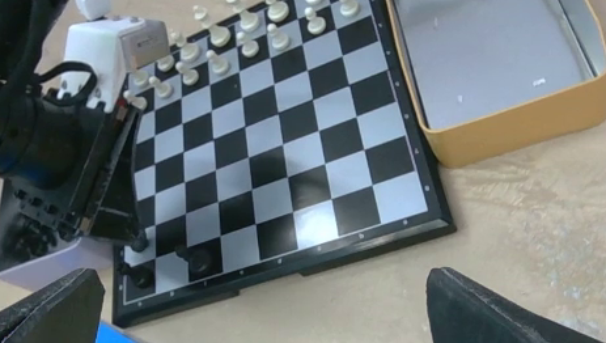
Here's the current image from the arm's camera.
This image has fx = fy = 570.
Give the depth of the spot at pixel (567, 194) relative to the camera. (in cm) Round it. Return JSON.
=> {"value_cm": 37}
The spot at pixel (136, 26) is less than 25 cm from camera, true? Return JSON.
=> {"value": false}
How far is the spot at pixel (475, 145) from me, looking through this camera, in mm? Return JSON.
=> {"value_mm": 387}
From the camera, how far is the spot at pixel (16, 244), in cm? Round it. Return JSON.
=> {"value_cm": 54}
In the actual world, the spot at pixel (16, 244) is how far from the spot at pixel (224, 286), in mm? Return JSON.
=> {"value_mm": 250}
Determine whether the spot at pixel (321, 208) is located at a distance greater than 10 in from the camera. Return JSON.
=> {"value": true}
